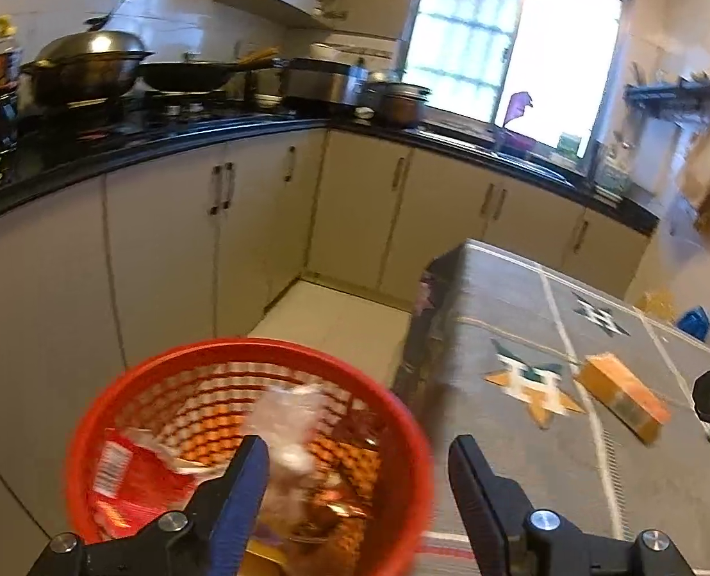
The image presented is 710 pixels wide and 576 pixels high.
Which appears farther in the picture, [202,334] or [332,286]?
[332,286]

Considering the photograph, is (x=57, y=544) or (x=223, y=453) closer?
(x=57, y=544)

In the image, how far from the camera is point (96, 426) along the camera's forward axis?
0.610ft

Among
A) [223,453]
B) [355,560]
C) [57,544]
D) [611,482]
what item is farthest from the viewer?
[223,453]

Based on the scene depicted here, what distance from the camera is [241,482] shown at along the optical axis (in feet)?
0.28

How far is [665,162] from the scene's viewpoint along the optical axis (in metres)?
1.25

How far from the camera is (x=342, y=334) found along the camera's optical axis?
5.152 ft

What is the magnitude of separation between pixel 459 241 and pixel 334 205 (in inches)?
21.77

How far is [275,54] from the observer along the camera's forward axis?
3.222 feet

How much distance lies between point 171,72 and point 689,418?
4.421ft

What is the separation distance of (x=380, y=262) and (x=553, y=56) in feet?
4.91

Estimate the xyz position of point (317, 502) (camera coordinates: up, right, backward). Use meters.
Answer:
(-0.137, -0.025, -0.226)

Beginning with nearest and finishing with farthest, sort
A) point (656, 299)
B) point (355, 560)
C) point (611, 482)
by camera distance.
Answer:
point (355, 560) → point (611, 482) → point (656, 299)

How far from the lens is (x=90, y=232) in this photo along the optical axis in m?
0.57

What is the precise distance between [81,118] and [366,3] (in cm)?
164.3

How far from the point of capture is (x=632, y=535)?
0.582 feet

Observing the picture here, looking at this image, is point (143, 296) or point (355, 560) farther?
point (143, 296)

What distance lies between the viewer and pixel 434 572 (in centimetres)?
15.1

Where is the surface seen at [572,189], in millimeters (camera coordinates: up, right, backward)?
(421, 862, -1377)

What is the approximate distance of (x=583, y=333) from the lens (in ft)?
1.40

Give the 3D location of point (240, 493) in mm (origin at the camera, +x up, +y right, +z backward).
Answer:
(-50, -28, -84)

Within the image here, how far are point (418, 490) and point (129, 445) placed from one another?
0.16 metres

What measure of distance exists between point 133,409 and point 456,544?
0.710 feet
